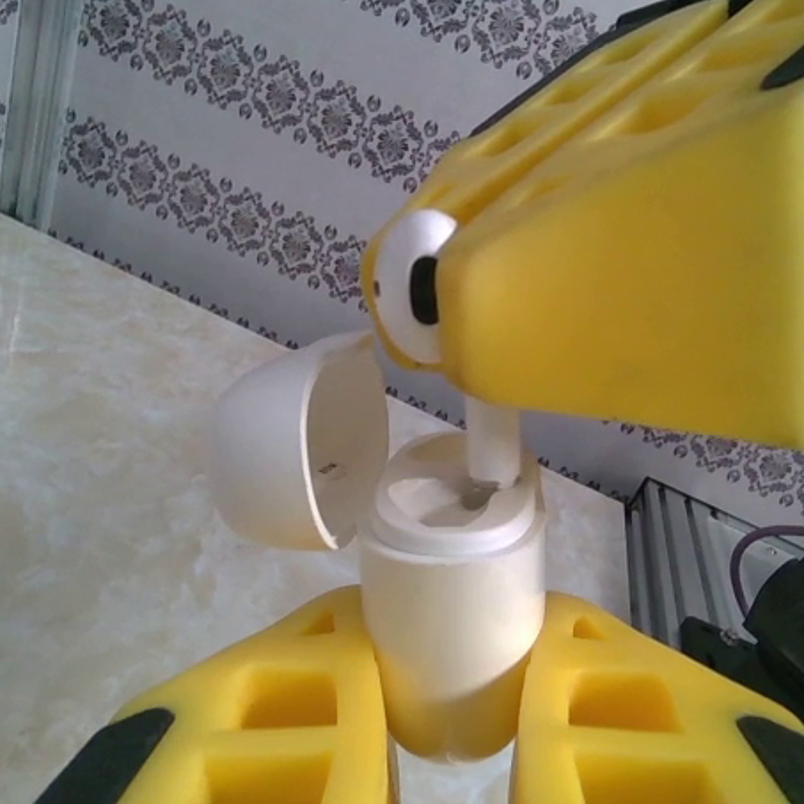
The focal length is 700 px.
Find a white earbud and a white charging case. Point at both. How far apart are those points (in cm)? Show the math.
White earbud: pixel (419, 291), depth ≈ 7.1 cm
White charging case: pixel (451, 574), depth ≈ 6.8 cm
Difference in the image plane ≈ 2.8 cm
Depth difference = 7.1 - 6.8 = 0.3 cm
Distance = √(difference in the image plane² + depth difference²) = √(2.8² + 0.3²) = 2.8 cm
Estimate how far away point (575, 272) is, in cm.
6.4
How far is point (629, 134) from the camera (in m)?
0.070
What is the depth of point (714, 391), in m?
0.065
